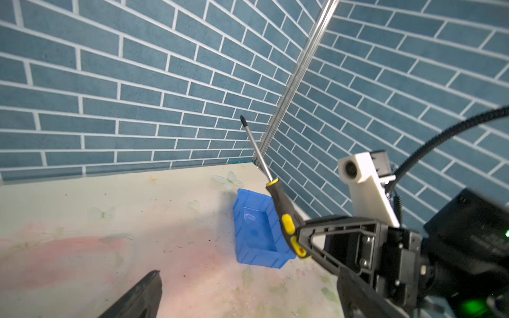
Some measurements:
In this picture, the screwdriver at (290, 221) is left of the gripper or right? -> Right.
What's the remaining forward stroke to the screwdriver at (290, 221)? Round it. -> Approx. 7 cm.
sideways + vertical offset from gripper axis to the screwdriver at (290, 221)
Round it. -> Right: 4 cm, then down: 3 cm.
